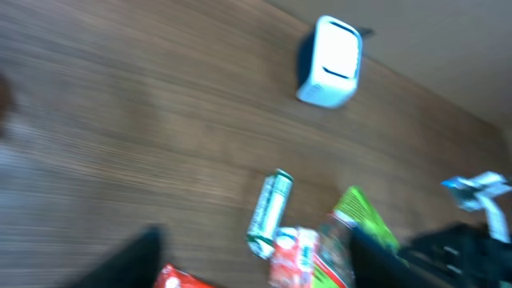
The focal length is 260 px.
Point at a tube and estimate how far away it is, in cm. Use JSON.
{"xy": [270, 210], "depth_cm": 32.8}
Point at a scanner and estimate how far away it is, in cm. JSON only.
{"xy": [330, 59], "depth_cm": 41.0}
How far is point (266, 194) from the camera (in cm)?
34.8
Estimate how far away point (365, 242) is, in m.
0.08
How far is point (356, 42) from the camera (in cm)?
43.5
